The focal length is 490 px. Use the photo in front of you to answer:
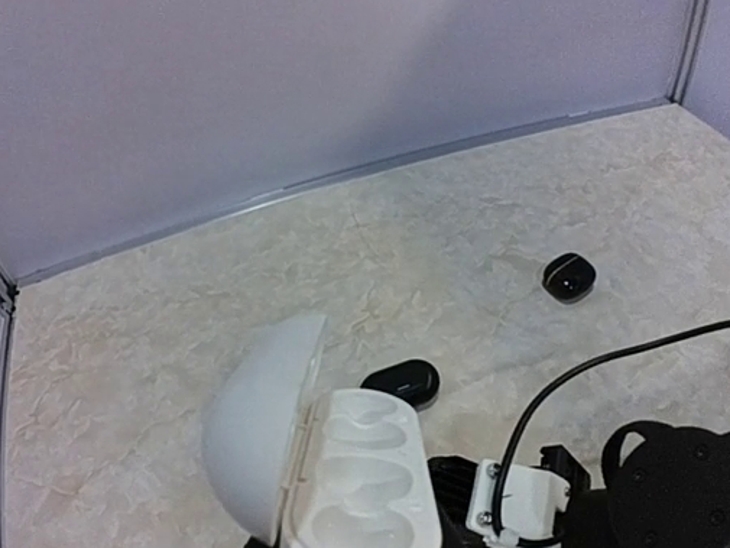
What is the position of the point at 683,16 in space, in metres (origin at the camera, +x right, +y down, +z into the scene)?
(0.585, -0.467, 0.686)

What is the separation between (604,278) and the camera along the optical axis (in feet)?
1.569

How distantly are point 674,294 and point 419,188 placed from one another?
1.063ft

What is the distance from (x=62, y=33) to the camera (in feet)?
1.272

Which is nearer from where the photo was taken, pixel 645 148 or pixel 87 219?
pixel 87 219

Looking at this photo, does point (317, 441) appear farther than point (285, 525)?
Yes

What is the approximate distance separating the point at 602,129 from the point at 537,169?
0.603ft

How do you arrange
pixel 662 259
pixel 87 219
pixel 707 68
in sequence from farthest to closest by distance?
pixel 707 68 > pixel 87 219 > pixel 662 259

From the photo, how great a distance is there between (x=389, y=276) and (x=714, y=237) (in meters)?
0.418

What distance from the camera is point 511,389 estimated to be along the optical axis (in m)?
0.399

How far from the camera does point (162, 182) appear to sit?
0.551 meters

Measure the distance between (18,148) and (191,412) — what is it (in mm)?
353

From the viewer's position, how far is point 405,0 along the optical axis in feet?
1.687

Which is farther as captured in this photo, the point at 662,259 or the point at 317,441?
the point at 662,259

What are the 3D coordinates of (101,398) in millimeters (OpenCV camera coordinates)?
(-247, 118, 409)

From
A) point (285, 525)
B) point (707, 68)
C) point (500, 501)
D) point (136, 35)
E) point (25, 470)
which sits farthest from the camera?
point (707, 68)

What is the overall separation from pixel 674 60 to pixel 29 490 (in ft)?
3.769

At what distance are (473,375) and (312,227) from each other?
252mm

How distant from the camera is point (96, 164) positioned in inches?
19.58

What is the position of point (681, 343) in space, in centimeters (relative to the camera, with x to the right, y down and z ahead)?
(31.2, 6.8, 41.4)

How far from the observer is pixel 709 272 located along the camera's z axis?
0.474 metres

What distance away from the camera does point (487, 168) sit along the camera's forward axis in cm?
62.0

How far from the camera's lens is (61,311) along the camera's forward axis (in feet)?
1.593
